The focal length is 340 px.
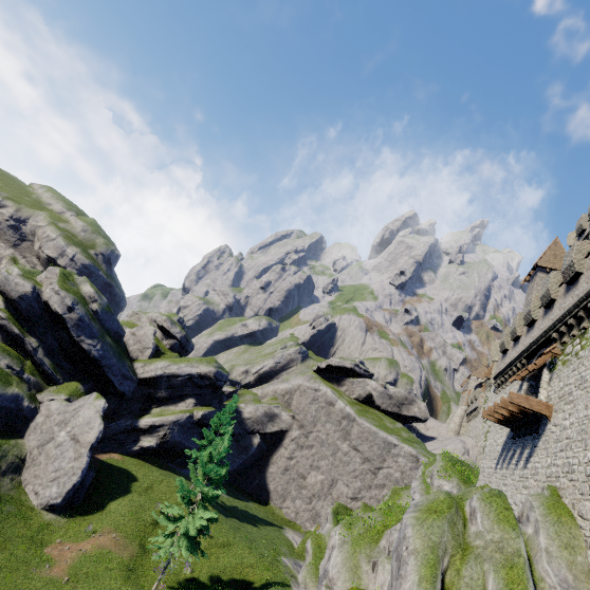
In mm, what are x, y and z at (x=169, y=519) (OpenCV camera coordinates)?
(-8907, 15850, 24555)

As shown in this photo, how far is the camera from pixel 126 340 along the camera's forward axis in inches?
1782

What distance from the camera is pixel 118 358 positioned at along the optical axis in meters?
39.0

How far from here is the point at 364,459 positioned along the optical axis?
4385 cm

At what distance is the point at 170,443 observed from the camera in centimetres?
4006

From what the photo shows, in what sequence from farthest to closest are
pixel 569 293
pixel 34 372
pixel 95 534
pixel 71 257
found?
pixel 71 257 → pixel 34 372 → pixel 95 534 → pixel 569 293

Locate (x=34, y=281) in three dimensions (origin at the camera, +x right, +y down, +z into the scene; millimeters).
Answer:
(-28202, -1447, 36017)

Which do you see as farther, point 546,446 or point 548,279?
point 548,279

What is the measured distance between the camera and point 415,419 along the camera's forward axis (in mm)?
56915

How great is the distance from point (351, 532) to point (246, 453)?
95.2 feet

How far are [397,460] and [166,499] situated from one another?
86.0ft

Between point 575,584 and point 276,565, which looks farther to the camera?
point 276,565

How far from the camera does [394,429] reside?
161ft

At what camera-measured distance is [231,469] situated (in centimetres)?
4755

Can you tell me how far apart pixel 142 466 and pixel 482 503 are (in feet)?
117

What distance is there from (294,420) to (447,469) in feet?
86.3

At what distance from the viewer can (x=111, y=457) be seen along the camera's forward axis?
3618 centimetres

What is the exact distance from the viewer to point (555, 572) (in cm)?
1050

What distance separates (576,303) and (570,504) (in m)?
8.64

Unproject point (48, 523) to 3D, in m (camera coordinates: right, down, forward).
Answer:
(-19.12, 17.64, 26.67)

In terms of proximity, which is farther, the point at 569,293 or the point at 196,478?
the point at 196,478

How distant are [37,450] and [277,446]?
101 feet

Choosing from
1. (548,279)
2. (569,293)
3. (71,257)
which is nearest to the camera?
(569,293)
